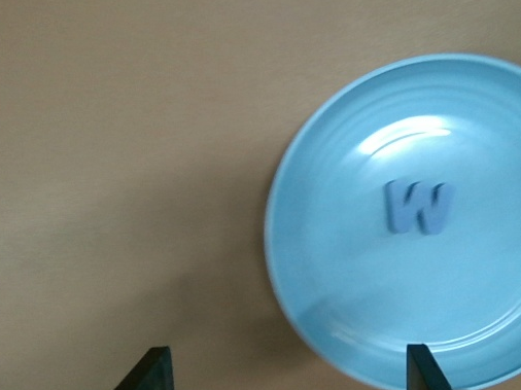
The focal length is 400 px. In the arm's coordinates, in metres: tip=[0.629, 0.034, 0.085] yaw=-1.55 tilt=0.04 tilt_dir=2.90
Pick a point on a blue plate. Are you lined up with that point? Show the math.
Blue plate: pixel (443, 211)
Where the gripper would land: (297, 288)
Gap right in the image ≈ 0.088 m
Gap up in the image ≈ 0.043 m
Image right, in the arm's axes = (cos(yaw), sin(yaw)) = (cos(-1.55), sin(-1.55)) = (0.021, -1.000)
Image up, in the arm's axes = (-sin(yaw), cos(yaw)) = (1.000, 0.021)
Move = gap right * image right + gap up * image up = 0.088 * (0.021, -1.000) + 0.043 * (1.000, 0.021) = (0.045, -0.087) m
Target = tip + move = (0.629, 0.034) + (0.045, -0.087) = (0.674, -0.053) m
Distance to move = sqrt(0.045^2 + (-0.087)^2) = 0.098 m
Lined up (within 0.02 m)? 0.098 >= 0.02, so no
